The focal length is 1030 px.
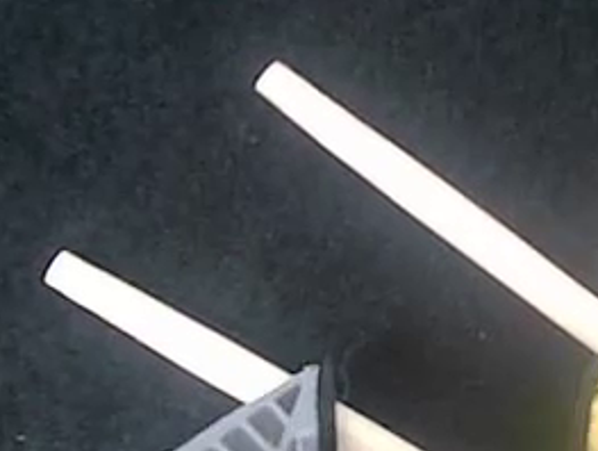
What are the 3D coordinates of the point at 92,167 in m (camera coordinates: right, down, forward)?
(-0.025, -0.007, 0.130)

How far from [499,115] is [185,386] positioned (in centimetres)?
5.2

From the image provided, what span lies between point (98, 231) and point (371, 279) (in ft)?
0.110

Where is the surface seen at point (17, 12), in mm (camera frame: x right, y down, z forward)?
(-33, -25, 128)

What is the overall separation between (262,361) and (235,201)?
2.0cm

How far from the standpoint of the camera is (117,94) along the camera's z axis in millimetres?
129

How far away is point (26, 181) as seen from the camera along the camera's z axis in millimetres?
130

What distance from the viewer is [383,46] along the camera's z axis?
0.126m

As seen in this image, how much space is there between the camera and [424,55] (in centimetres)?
12.6

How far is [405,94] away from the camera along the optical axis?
12.7cm

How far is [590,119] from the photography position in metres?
0.126

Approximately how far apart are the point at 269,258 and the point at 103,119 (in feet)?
0.084

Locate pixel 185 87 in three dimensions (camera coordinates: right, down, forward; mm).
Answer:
(-13, -17, 128)

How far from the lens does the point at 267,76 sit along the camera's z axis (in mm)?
128

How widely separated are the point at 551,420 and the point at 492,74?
0.147 ft

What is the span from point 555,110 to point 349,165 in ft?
0.087

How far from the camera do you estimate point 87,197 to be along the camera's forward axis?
13.0cm

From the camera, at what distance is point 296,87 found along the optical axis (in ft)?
0.418
